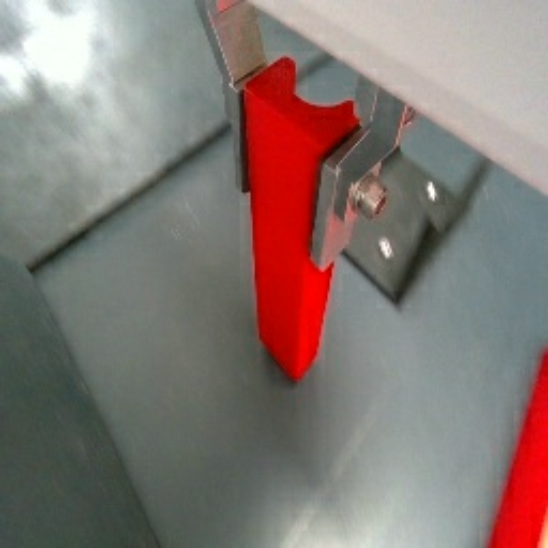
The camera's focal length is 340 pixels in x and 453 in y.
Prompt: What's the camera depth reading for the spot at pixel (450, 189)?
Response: 33.0 cm

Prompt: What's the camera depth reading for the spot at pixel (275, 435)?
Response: 22.4 cm

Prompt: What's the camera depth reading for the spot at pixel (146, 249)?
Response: 29.4 cm

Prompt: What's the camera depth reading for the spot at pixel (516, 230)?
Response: 30.7 cm

